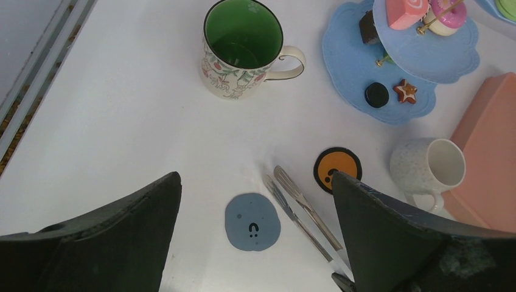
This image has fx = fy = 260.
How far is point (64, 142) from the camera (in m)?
0.35
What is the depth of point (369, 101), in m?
0.48
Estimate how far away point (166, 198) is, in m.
0.12
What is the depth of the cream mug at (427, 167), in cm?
42.2
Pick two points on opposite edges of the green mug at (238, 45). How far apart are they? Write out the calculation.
Real size ≈ 11.3 cm
Edges: (201, 61), (281, 29)
Size in the image = √((281 − 201)² + (61 − 29)²) = 86 px
